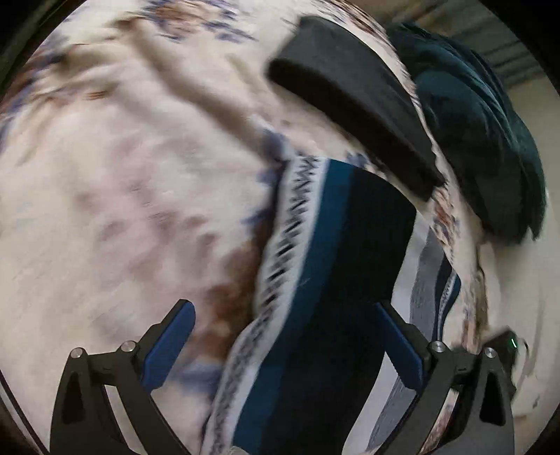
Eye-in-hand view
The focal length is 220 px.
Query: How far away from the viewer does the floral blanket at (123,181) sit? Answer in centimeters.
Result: 10.1
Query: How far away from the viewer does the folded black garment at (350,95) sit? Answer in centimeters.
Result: 18.6
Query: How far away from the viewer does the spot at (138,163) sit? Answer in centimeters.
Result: 10.7
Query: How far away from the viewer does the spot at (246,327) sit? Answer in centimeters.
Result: 12.9
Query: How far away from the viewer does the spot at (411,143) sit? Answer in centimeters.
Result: 23.6
